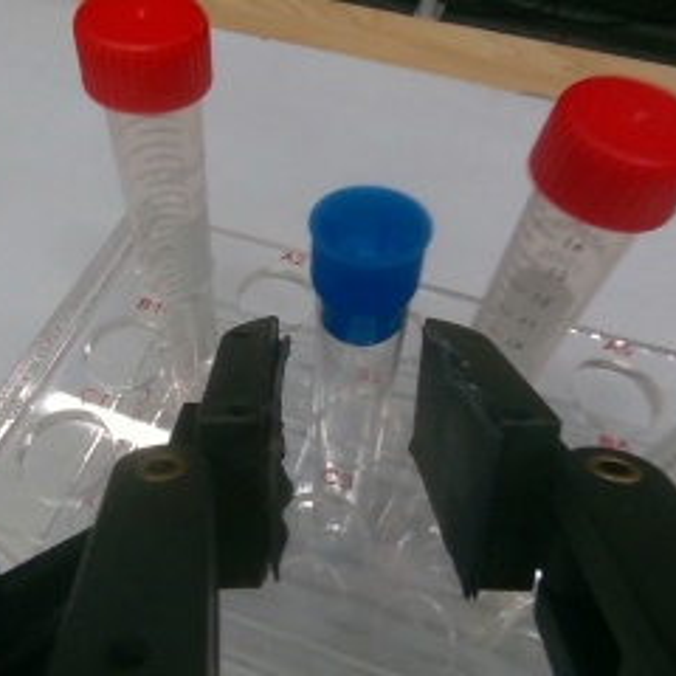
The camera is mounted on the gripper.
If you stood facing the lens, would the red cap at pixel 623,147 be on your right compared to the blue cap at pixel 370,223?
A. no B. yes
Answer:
A
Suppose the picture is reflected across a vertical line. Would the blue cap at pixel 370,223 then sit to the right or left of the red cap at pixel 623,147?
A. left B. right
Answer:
B
